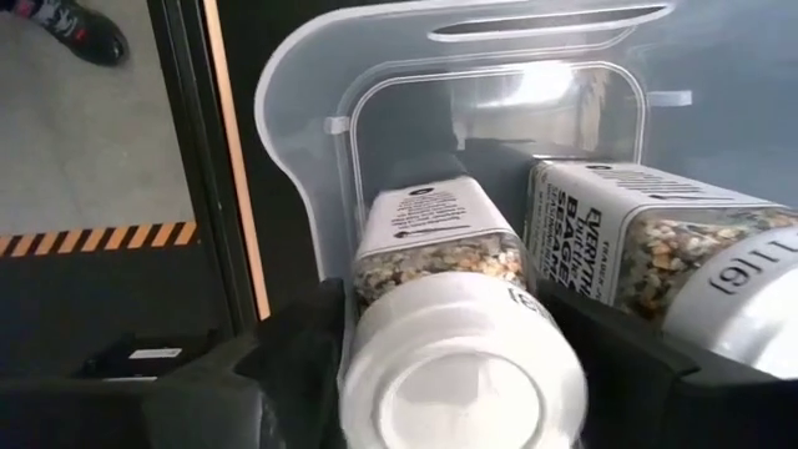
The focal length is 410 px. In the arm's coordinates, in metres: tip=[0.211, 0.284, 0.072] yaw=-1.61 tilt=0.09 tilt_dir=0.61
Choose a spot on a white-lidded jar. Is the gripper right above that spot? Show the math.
White-lidded jar: pixel (464, 381)
Spot straight below the gripper: (437, 296)
Gap right in the image: about 0.003 m
Gap up in the image: about 0.004 m
Image right, in the arm's axes = (cos(yaw), sin(yaw)) = (cos(-1.61), sin(-1.61)) = (-0.039, -0.999)
Image up, in the arm's axes = (-sin(yaw), cos(yaw)) = (0.999, -0.039)
Move = gap right * image right + gap up * image up = 0.003 * (-0.039, -0.999) + 0.004 * (0.999, -0.039) = (0.004, -0.003) m
Goal = tip + move = (0.211, 0.284) + (0.004, -0.003) = (0.215, 0.281) m
Length of the move = sqrt(0.004^2 + (-0.003)^2) = 0.005 m
Lined up (within 0.02 m)? 0.005 < 0.02, so yes
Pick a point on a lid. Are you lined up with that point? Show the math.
Lid: pixel (732, 312)
Spot straight below the gripper: (437, 296)
Gap right in the image: about 0.050 m
Gap up in the image: about 0.015 m (as if seen from straight overhead; perspective puts the point's pixel below the landing spot)
Image right, in the arm's axes = (cos(yaw), sin(yaw)) = (cos(-1.61), sin(-1.61)) = (-0.039, -0.999)
Image up, in the arm's axes = (-sin(yaw), cos(yaw)) = (0.999, -0.039)
Move = gap right * image right + gap up * image up = 0.050 * (-0.039, -0.999) + 0.015 * (0.999, -0.039) = (0.013, -0.051) m
Goal = tip + move = (0.211, 0.284) + (0.013, -0.051) = (0.224, 0.233) m
Length of the move = sqrt(0.013^2 + (-0.051)^2) = 0.053 m
Lined up (within 0.02 m)? 0.053 >= 0.02, so no
